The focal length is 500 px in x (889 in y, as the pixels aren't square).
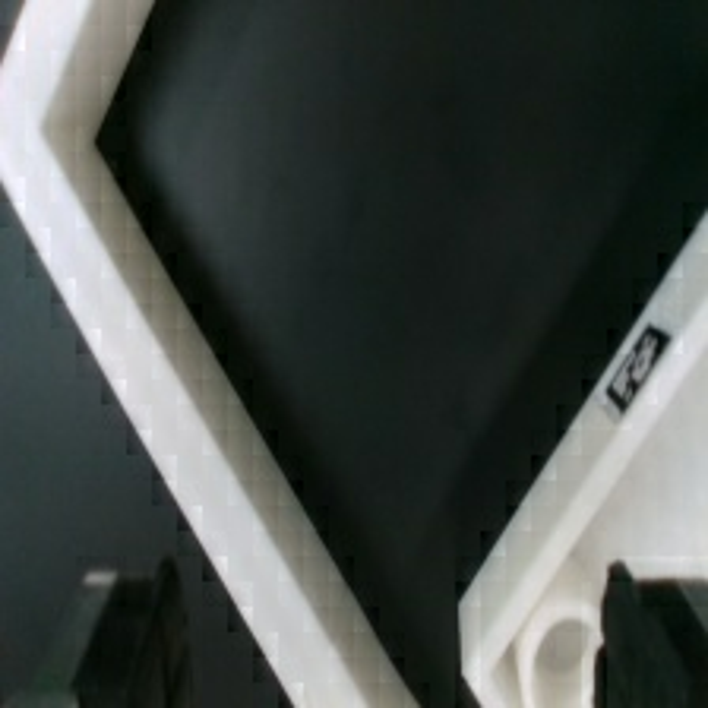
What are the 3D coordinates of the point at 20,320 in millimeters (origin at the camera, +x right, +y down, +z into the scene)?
(-152, -7, 225)

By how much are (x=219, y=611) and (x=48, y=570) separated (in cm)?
8.4

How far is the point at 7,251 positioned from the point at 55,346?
0.106 feet

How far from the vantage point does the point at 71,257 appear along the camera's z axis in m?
0.187

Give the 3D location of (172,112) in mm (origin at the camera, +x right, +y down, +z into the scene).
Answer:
(-77, -55, 206)

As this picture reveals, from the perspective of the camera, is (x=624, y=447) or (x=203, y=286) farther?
(x=203, y=286)

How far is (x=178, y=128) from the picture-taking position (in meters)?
0.206

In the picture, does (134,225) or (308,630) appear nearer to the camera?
(308,630)

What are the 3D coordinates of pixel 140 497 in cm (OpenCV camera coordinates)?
(-9.7, 3.7, 22.2)

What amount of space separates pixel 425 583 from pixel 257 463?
0.073 m

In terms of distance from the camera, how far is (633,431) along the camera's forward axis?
159 mm

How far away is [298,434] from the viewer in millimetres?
207

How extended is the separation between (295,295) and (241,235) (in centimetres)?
2.6

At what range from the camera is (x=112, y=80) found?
0.206 meters

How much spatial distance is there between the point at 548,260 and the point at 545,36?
4.5 cm

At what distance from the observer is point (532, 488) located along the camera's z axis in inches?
7.54

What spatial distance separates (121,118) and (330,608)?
0.142 meters

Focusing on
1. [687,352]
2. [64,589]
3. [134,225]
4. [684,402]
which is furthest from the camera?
[64,589]

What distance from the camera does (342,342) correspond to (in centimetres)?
20.0

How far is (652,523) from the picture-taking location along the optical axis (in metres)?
0.181

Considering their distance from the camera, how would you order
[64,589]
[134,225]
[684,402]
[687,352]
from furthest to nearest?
[64,589] → [134,225] → [684,402] → [687,352]

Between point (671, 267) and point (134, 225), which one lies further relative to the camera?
point (134, 225)

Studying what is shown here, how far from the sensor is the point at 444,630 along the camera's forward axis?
7.95 inches
